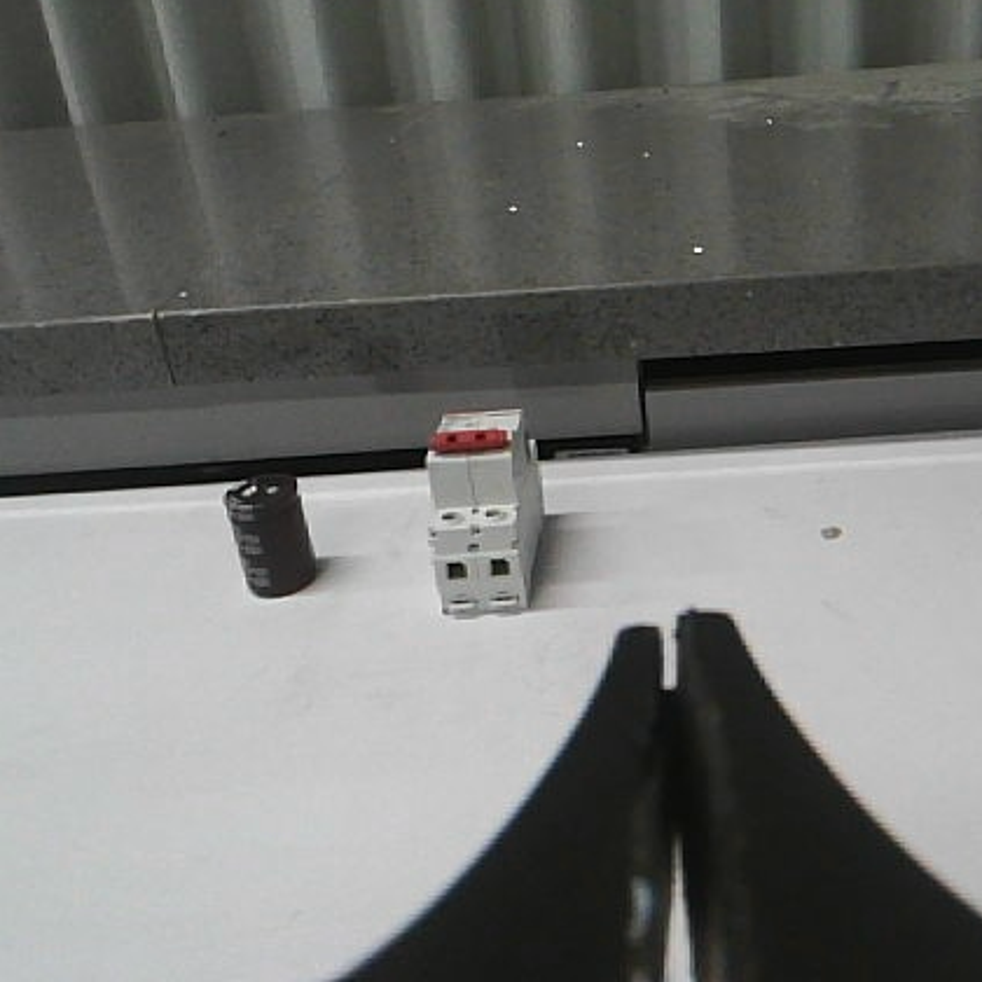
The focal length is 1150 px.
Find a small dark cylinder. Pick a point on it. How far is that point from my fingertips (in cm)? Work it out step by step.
Where the fingertips would meet: at (693, 709), depth ≈ 11.7 cm
Small dark cylinder: at (274, 543), depth ≈ 48.9 cm
Forward = object depth - fingertip depth = 48.9 - 11.7 = 37.2 cm
Right of the fingertips ≈ -16.7 cm
Down from the fingertips ≈ 3.1 cm
Straight-line distance = √(forward² + right² + down²) = √(37.2² + (-16.7)² + 3.1²) = 40.9 cm
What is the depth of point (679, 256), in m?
0.577
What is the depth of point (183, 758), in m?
0.408
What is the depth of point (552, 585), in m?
0.491
